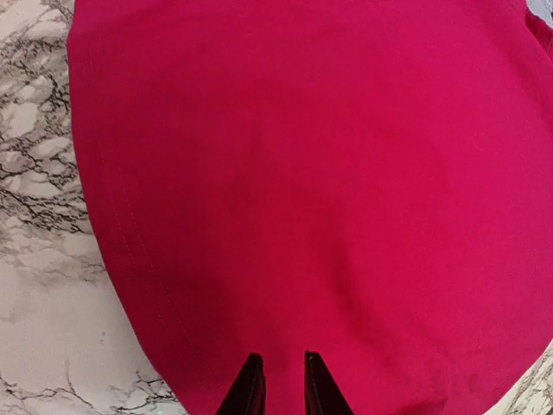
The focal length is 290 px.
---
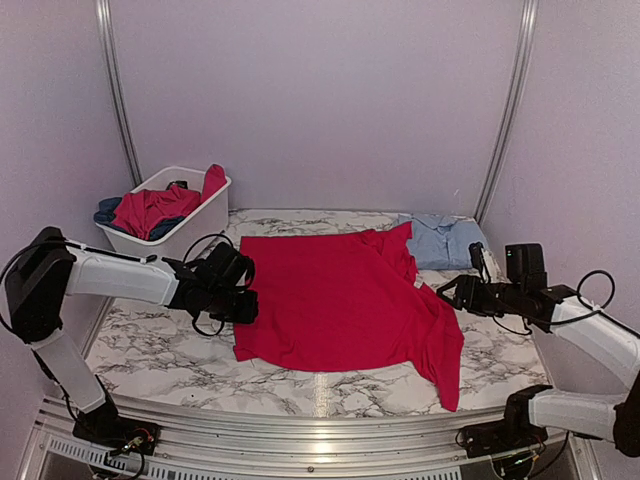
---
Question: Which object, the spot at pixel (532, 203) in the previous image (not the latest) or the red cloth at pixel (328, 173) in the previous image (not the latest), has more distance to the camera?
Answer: spot at pixel (532, 203) in the previous image (not the latest)

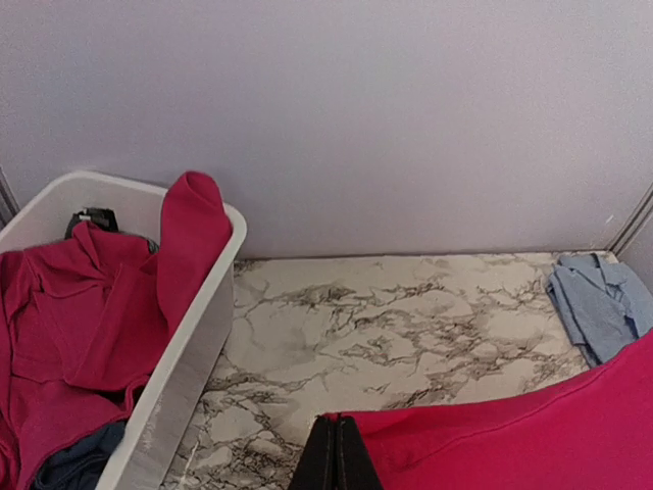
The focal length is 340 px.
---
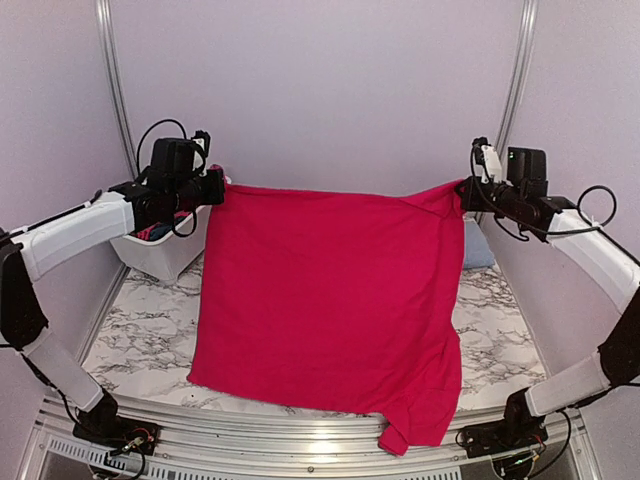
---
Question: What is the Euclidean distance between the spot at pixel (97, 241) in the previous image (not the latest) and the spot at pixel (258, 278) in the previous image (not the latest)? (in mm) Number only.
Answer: 227

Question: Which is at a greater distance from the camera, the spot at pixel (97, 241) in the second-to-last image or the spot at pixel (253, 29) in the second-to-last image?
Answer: spot at pixel (97, 241) in the second-to-last image

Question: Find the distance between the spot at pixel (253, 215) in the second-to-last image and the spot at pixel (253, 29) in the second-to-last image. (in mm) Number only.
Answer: 239

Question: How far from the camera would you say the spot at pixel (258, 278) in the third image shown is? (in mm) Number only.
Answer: 483

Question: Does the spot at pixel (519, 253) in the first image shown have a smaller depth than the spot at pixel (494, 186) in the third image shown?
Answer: yes

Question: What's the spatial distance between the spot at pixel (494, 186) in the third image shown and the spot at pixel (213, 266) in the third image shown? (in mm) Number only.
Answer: 412

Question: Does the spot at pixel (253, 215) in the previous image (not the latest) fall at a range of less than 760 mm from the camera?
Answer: yes

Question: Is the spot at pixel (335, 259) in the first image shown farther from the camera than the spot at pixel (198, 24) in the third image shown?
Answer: no

